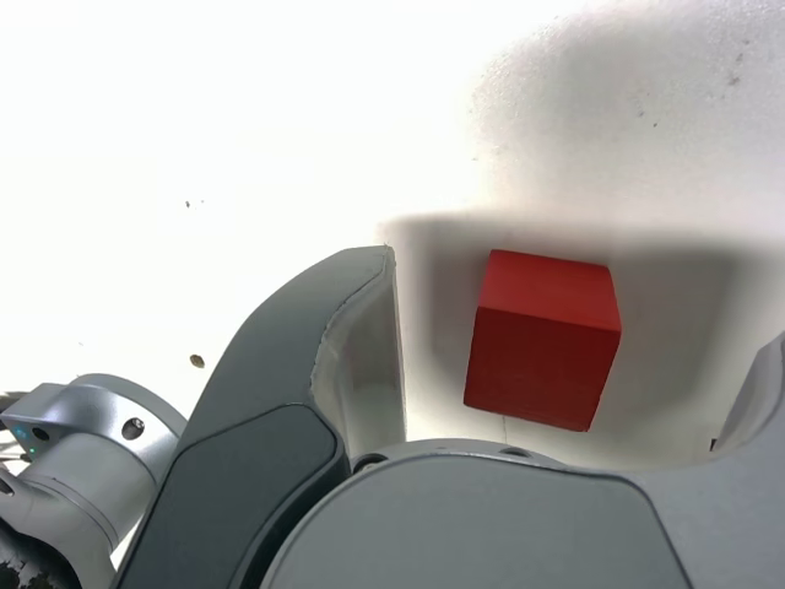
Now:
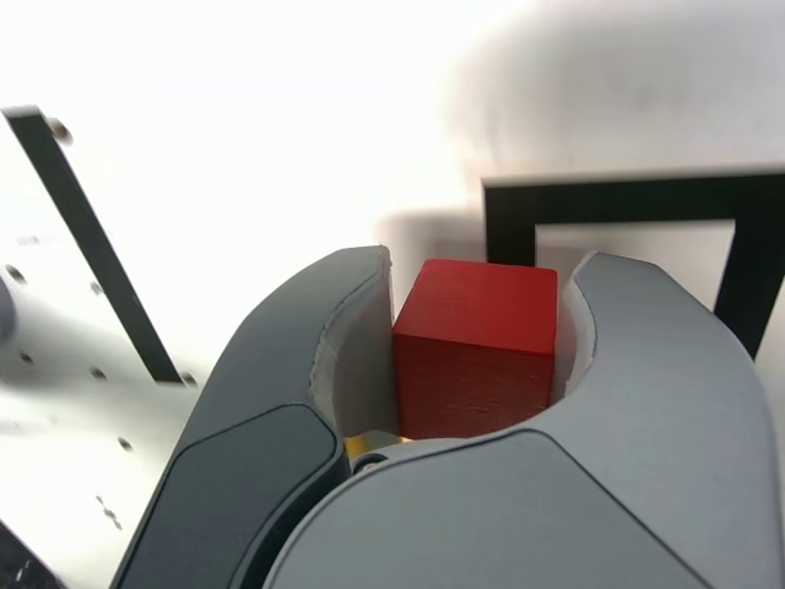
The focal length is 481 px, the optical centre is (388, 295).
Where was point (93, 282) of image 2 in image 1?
hidden
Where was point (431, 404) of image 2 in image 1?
moved
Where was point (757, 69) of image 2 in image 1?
out of view
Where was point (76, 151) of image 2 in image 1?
hidden
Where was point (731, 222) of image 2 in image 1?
out of view
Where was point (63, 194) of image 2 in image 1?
hidden
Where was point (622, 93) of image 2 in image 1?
out of view
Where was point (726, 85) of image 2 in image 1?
out of view
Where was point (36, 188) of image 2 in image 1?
hidden
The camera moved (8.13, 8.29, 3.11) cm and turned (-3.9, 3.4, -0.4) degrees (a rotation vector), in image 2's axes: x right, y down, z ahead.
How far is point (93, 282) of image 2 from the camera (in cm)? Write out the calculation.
In image 1: hidden, so can't triangulate
Depth ~ 23.9 cm
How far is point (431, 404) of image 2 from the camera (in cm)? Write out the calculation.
In image 1: it moved, so can't triangulate
Depth ~ 12.3 cm
